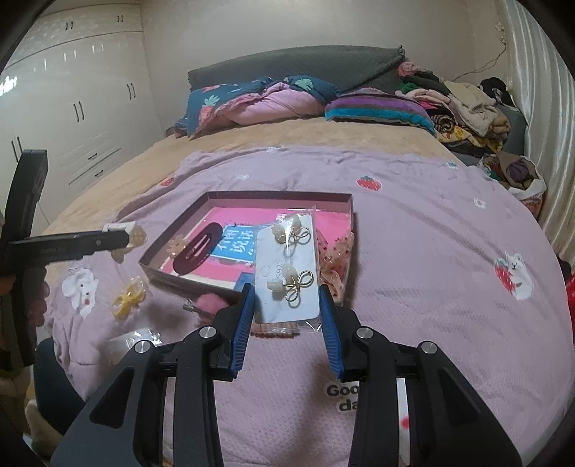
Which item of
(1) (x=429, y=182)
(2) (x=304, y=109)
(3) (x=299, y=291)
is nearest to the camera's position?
(3) (x=299, y=291)

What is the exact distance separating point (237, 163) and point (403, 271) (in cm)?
54.6

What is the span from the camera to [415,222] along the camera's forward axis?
1.100 feet

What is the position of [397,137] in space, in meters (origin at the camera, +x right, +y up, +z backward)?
(0.480, 0.425, -0.792)

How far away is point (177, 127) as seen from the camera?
4.545ft

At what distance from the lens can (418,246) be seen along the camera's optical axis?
29.3cm

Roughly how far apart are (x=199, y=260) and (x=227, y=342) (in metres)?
0.278

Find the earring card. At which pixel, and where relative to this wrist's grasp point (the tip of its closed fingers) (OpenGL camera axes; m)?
(288, 273), offset (0.000, 0.014, 0.001)

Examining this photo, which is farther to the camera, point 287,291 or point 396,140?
point 396,140

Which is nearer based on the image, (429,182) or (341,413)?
(341,413)

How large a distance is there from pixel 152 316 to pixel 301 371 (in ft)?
0.704

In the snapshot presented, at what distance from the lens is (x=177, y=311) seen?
260 millimetres

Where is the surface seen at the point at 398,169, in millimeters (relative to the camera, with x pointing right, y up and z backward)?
(298, 177, -512)

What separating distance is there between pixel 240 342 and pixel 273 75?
7.267ft

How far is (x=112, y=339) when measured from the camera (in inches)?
8.46

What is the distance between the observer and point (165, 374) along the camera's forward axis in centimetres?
6.1

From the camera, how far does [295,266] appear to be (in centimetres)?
13.0

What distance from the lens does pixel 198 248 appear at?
331 mm
